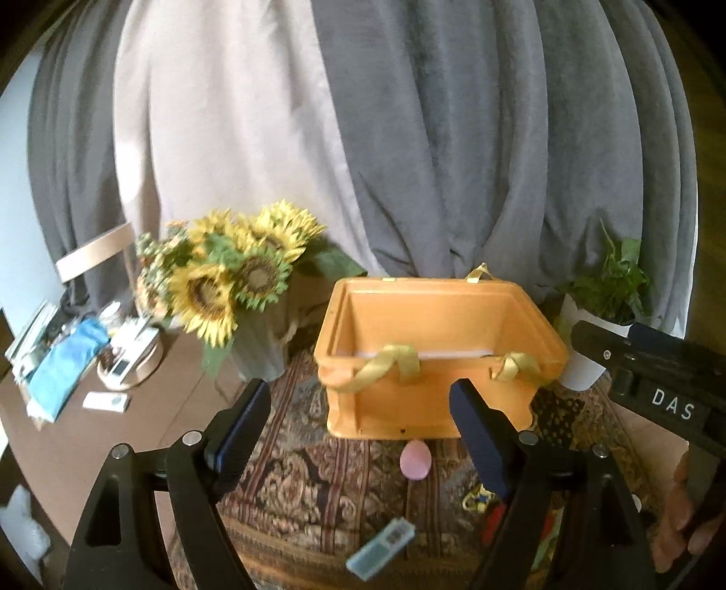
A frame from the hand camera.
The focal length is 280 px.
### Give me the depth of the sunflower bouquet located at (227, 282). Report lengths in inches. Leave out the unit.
10.2

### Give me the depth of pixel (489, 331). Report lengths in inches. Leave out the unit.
17.4

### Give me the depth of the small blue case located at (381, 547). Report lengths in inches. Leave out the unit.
7.1

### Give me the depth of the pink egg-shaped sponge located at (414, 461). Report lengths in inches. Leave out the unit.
11.1

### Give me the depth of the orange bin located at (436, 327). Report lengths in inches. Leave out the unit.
17.5

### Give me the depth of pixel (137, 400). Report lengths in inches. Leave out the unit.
14.9

